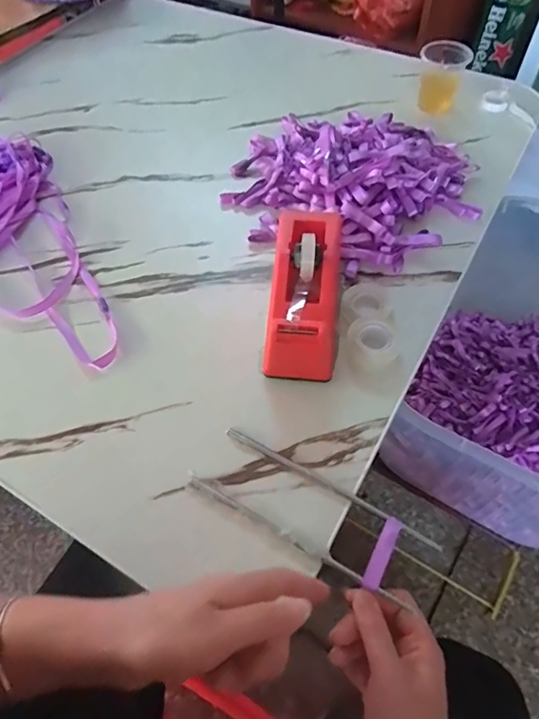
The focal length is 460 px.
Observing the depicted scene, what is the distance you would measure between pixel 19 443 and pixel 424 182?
490 millimetres

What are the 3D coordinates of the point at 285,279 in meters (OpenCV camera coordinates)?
(0.014, -0.070, 0.405)

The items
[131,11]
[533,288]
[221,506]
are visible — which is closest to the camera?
[221,506]

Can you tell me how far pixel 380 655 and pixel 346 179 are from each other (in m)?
0.44

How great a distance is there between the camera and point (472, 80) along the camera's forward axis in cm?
66.8

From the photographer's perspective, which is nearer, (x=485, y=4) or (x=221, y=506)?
(x=221, y=506)

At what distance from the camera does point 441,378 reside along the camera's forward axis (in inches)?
31.06

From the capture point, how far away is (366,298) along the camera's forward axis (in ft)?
1.50

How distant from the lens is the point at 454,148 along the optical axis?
590mm

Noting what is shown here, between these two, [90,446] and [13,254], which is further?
[13,254]

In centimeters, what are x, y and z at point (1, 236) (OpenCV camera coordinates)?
(-30.2, -13.9, 52.2)

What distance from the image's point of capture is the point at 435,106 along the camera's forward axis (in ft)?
2.07

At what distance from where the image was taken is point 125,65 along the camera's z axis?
73.7 centimetres

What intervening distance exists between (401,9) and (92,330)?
1443 millimetres

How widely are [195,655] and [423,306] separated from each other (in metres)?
0.36

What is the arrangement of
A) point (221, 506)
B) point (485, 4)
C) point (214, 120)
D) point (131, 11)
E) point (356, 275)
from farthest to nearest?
point (485, 4) → point (131, 11) → point (214, 120) → point (356, 275) → point (221, 506)

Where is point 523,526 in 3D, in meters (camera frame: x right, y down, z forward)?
(0.357, 0.235, 0.649)

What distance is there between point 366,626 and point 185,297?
1.088 ft

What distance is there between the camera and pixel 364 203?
1.647ft

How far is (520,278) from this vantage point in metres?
1.06

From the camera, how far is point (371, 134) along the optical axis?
0.55m

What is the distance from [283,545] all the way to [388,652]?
9.4 centimetres

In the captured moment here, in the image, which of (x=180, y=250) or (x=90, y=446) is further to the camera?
(x=180, y=250)
